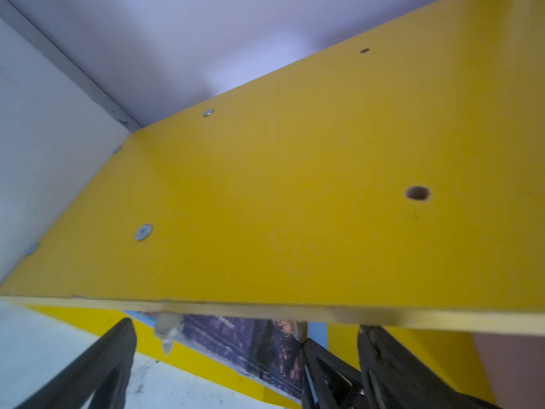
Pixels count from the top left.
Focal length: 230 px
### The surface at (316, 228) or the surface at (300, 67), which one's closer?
surface at (316, 228)

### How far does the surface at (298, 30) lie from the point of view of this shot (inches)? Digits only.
8.7

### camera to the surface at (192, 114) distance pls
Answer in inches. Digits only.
8.9

